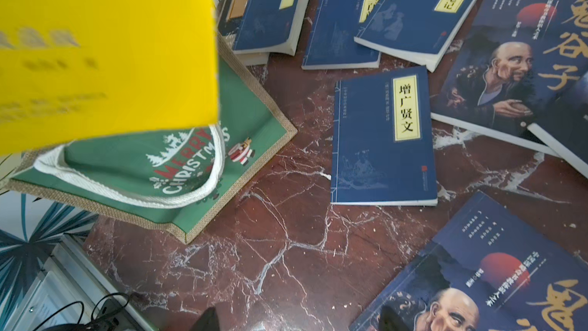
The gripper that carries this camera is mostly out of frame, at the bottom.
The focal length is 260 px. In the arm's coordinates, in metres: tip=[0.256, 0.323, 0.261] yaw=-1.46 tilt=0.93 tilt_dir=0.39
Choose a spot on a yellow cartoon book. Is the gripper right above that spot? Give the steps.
Yellow cartoon book: pixel (75, 37)
Spot straight below the gripper: (368, 301)
Error right in the image ≈ -0.056 m
Error up in the image ≈ 0.082 m
Image right, in the arm's axes = (cos(yaw), sin(yaw)) = (cos(-1.46), sin(-1.46)) = (0.111, -0.994)
Image up, in the arm's axes = (-sin(yaw), cos(yaw)) = (0.994, 0.111)
Move = error right · image right + error up · image up = -0.056 · (0.111, -0.994) + 0.082 · (0.994, 0.111) = (0.075, 0.065) m
New position = tip + move = (0.256, 0.323) + (0.075, 0.065) = (0.331, 0.388) m
Distance to move = √(0.075² + 0.065²) = 0.099 m
Lined up (within 0.02 m)? 0.099 ≥ 0.02, so no
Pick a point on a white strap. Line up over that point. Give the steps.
White strap: pixel (50, 162)
Spot straight below the gripper: (368, 301)
Error right in the image ≈ -0.249 m
Error up in the image ≈ 0.108 m
Image right, in the arm's axes = (cos(yaw), sin(yaw)) = (cos(-1.46), sin(-1.46)) = (0.111, -0.994)
Image up, in the arm's axes = (-sin(yaw), cos(yaw)) = (0.994, 0.111)
Move = error right · image right + error up · image up = -0.249 · (0.111, -0.994) + 0.108 · (0.994, 0.111) = (0.080, 0.259) m
New position = tip + move = (0.256, 0.323) + (0.080, 0.259) = (0.336, 0.582) m
Distance to move = √(0.080² + 0.259²) = 0.271 m
Lined up already (within 0.02 m)? 0.271 ≥ 0.02, so no
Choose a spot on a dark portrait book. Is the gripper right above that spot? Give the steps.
Dark portrait book: pixel (544, 28)
Spot straight below the gripper: (368, 301)
Error right in the image ≈ 0.246 m
Error up in the image ≈ 0.289 m
Image right, in the arm's axes = (cos(yaw), sin(yaw)) = (cos(-1.46), sin(-1.46)) = (0.111, -0.994)
Image up, in the arm's axes = (-sin(yaw), cos(yaw)) = (0.994, 0.111)
Move = error right · image right + error up · image up = 0.246 · (0.111, -0.994) + 0.289 · (0.994, 0.111) = (0.315, -0.212) m
New position = tip + move = (0.256, 0.323) + (0.315, -0.212) = (0.571, 0.111) m
Distance to move = √(0.315² + (-0.212)²) = 0.380 m
Lined up (within 0.02 m)? 0.380 ≥ 0.02, so no
